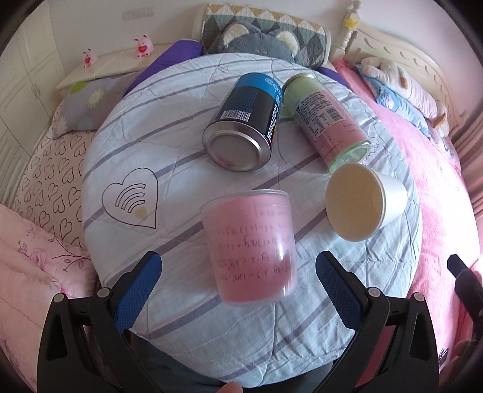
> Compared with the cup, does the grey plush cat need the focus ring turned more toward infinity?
yes
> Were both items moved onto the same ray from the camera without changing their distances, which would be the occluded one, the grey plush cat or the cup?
the grey plush cat
